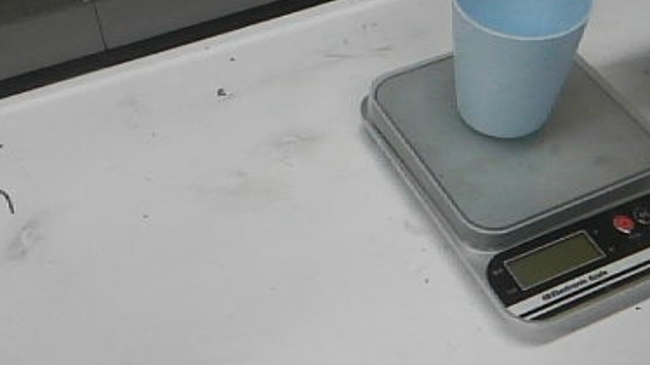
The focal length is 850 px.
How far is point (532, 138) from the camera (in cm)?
50.3
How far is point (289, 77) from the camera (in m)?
0.593
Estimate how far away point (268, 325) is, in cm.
46.1
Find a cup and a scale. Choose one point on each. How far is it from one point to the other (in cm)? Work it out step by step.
Cup: pixel (522, 6), depth ≈ 48.9 cm
Scale: pixel (572, 221), depth ≈ 48.1 cm
Offset across the image ≈ 12.7 cm
Depth offset = 48.9 − 48.1 = 0.8 cm
Distance = √(offset across the image² + depth offset²) = √(12.7² + 0.8²) = 12.7 cm
